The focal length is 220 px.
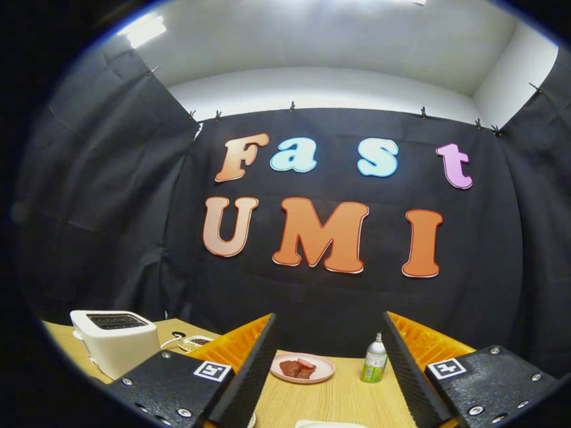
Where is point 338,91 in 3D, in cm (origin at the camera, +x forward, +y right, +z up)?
(179.6, 44.6, 139.0)

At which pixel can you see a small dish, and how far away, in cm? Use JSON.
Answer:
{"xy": [195, 342], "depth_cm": 57.0}

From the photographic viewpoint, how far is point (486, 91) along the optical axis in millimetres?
1316

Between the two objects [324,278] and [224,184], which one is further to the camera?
[224,184]

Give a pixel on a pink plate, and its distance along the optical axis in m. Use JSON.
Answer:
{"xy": [282, 374], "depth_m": 0.436}

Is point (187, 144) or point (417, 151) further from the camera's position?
point (187, 144)

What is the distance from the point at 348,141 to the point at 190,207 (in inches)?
37.94

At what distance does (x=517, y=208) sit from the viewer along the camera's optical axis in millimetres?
644

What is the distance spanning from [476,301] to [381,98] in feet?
6.822

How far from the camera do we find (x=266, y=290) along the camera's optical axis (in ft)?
2.780

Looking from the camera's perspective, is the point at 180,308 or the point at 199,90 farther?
the point at 199,90

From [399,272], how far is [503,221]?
0.644 m

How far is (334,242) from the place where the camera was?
82.6 centimetres

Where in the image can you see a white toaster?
[115,341]

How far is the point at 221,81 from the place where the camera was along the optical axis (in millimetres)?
2181

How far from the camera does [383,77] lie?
1.893 metres

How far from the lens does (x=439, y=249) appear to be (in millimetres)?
706

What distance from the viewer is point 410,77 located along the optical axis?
1871mm

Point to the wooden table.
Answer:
(331, 401)

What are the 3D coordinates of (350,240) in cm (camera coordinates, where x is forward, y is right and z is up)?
(81.0, 25.0, -11.5)

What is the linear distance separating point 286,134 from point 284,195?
1.622 ft
